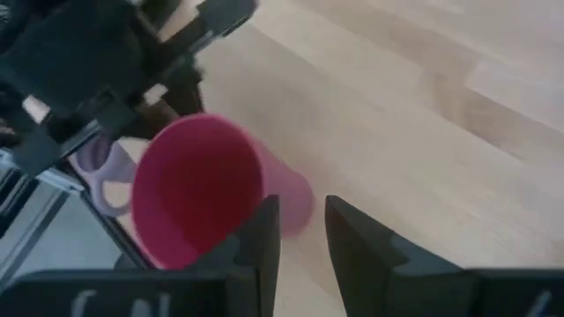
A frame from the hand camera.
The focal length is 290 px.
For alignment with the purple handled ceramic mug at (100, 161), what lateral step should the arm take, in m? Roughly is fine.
I'd say 0.26 m to the left.
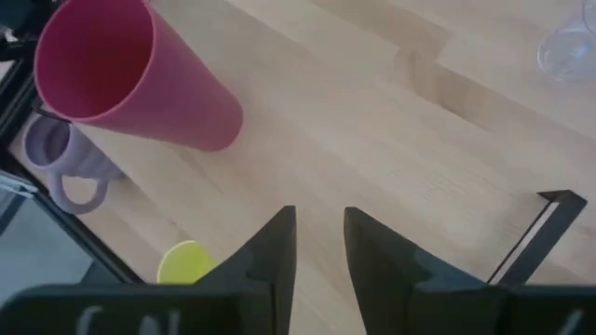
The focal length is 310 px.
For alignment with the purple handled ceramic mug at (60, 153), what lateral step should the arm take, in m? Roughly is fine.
I'd say 0.31 m to the left.
